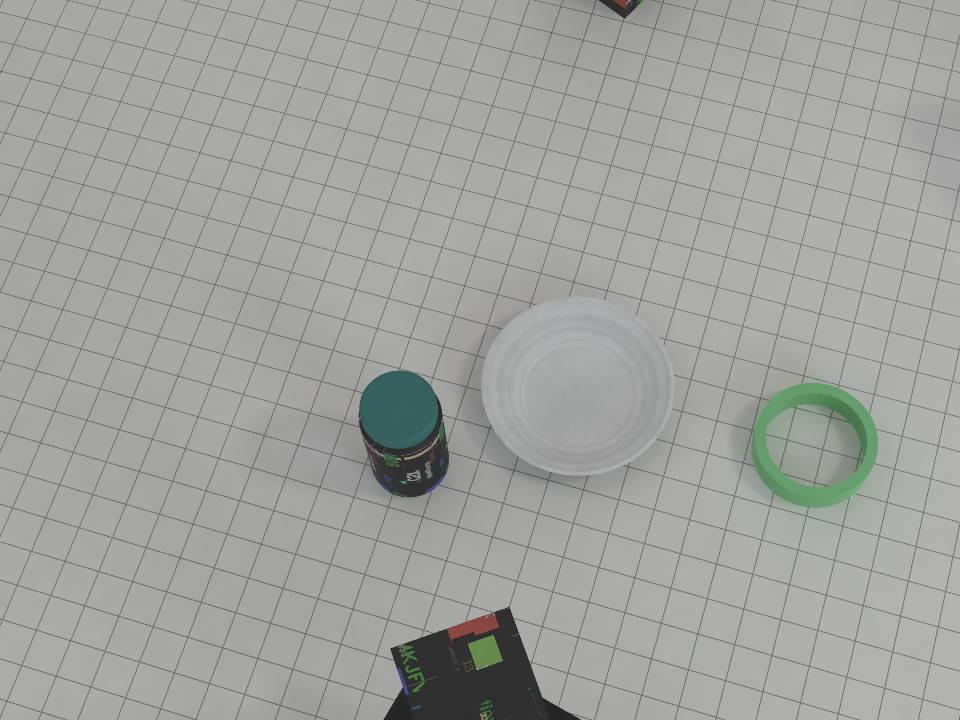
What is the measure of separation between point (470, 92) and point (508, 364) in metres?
0.258

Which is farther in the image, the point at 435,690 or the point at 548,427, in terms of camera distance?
the point at 548,427

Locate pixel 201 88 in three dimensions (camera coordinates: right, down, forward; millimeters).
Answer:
(-238, -232, 1460)

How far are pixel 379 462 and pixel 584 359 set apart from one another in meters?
0.199

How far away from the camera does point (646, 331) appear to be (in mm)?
1331

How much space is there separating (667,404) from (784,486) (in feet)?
0.353

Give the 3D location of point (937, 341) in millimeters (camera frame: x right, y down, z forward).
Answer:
(359, -15, 1344)

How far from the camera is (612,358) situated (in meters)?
1.344

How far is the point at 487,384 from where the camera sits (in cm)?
131.9

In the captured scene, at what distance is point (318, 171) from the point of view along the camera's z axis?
56.06 inches

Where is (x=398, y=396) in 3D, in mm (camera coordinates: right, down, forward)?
(-58, 26, 1212)

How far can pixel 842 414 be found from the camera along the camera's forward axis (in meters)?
1.321

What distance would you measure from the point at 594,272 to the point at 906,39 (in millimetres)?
345

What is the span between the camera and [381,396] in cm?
121.3

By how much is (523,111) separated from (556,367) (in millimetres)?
237

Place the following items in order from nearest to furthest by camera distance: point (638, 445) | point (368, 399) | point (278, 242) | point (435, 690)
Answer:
point (435, 690)
point (368, 399)
point (638, 445)
point (278, 242)

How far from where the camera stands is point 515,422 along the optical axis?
131.8cm

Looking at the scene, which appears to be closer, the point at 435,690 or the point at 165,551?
the point at 435,690

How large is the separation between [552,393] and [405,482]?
0.144 metres

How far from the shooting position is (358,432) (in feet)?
4.370

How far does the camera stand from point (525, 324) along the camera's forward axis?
4.398 ft

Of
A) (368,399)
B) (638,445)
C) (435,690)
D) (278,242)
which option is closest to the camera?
(435,690)
